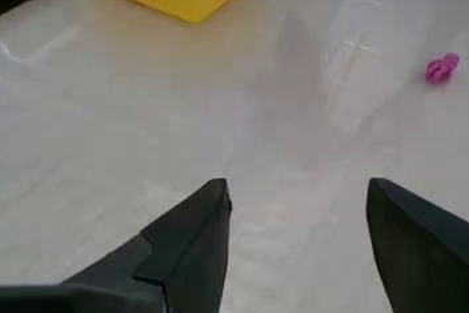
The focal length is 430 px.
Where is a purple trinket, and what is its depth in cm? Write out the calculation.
Pixel: (441, 68)
Opposite edges: (425, 77), (459, 61)
Apparent span = √((459 - 425)² + (77 - 61)²) = 38 px
Actual span ≈ 3.0 cm
Depth = focal length · actual span / apparent span = 430 · 3.0 / 38 = 33.9 cm
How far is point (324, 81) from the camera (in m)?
0.333
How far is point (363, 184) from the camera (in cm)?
26.5
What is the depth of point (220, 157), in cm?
27.0
